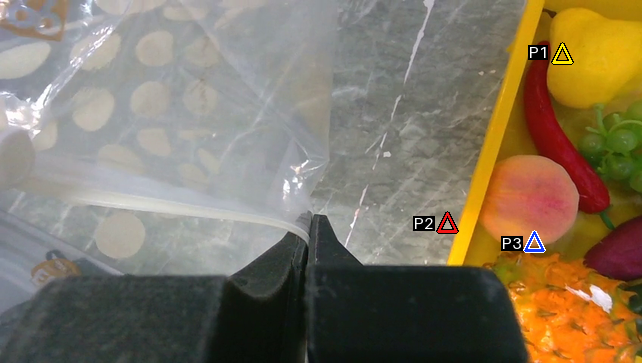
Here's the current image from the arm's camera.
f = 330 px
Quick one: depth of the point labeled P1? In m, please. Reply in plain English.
Somewhere near 0.272m.
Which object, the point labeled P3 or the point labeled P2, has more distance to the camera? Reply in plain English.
The more distant is the point labeled P2.
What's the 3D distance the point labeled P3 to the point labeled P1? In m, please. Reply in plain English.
That's roughly 0.159m.
